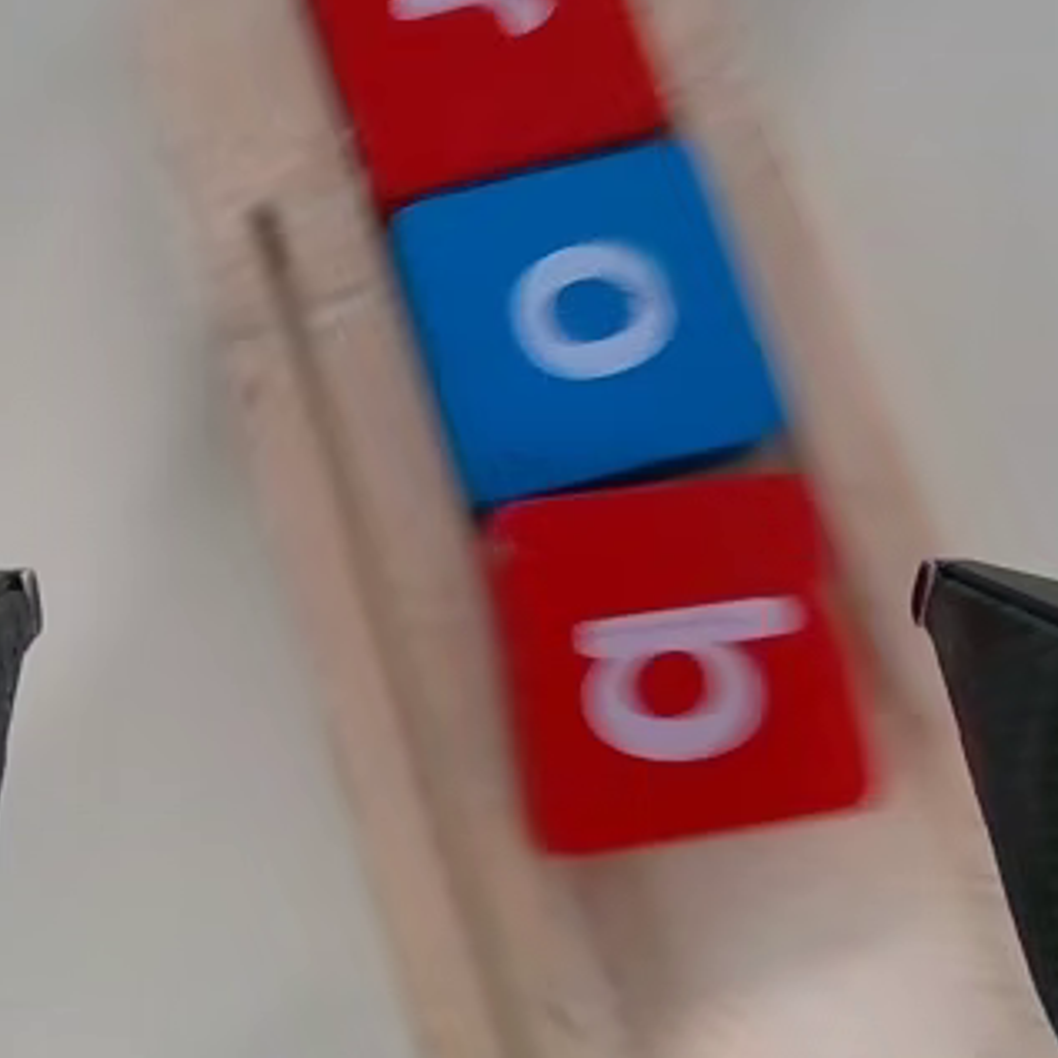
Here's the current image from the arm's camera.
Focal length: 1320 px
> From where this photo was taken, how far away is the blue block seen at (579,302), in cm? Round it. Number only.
12
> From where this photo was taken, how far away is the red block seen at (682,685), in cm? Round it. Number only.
11
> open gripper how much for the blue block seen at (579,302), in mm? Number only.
29
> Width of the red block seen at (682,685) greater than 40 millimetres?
No
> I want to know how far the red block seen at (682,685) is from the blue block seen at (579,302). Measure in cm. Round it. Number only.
4
